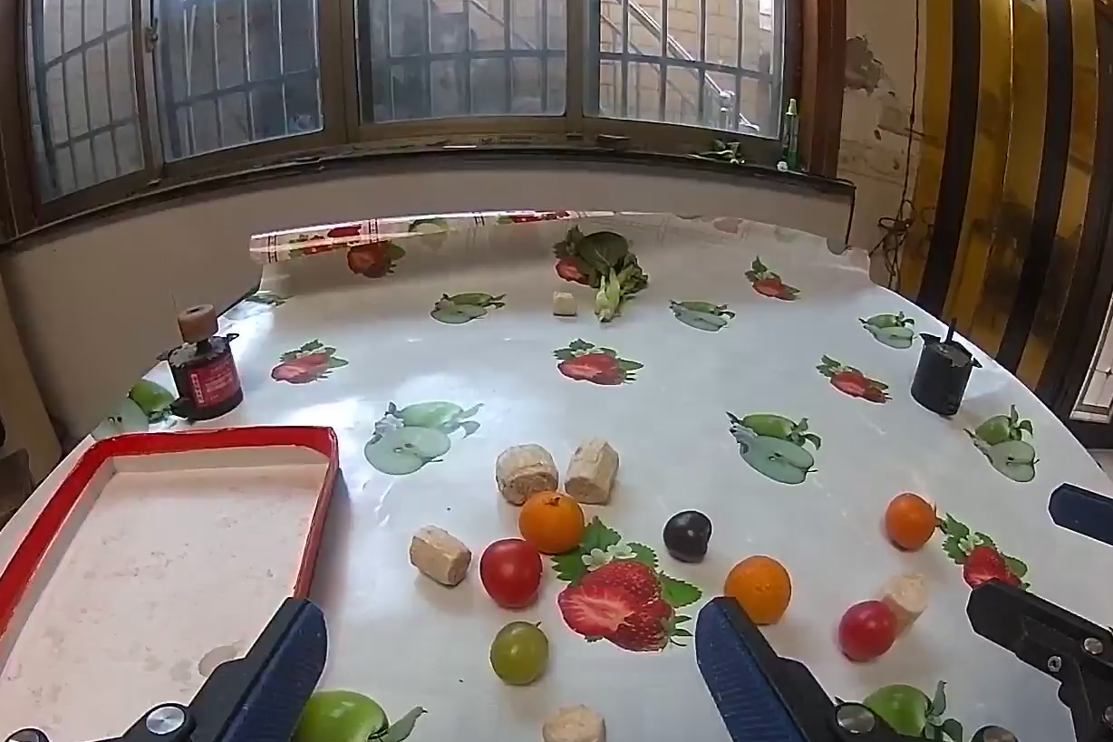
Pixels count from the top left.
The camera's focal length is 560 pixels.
To pick up the green fruit at (519, 653), how wide is it across?
(1) 0.012 meters (2) 0.026 meters
Answer:
(2) 0.026 meters
The dark plum at (687, 535) vs the green fruit at (519, 653), which is nearer the lens?
(1) the dark plum (2) the green fruit
Answer:
(2) the green fruit
Along the viewing direction, how far away is the dark red jar at (204, 377)?
(1) 0.409 meters (2) 0.729 meters
Answer:
(1) 0.409 meters
how far apart the dark plum at (687, 535) and the dark red jar at (204, 377)
(1) 0.206 meters (2) 0.382 meters
Answer:
(2) 0.382 meters
What is the depth value of the red-rimmed tray at (220, 438)?
(1) 0.355 meters (2) 0.192 meters (3) 0.104 meters (4) 0.655 meters
Answer:
(1) 0.355 meters
